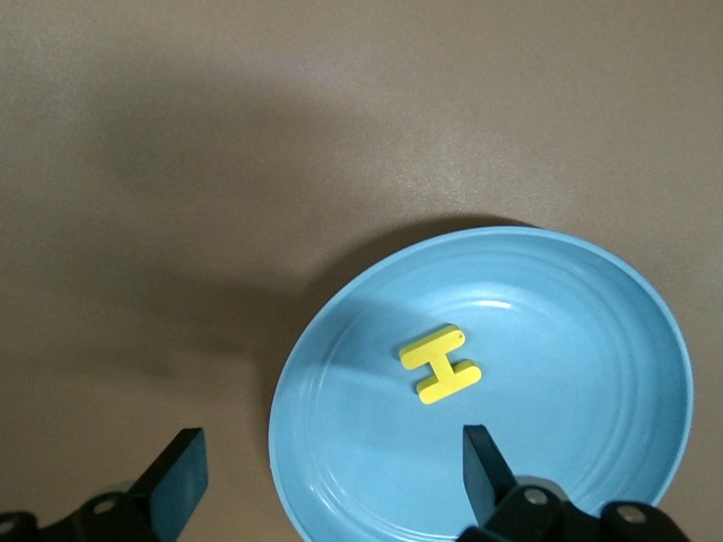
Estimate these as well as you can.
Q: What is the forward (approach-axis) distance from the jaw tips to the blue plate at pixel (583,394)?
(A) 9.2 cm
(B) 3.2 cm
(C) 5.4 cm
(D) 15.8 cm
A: C
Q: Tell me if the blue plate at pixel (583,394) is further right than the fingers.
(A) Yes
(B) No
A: A
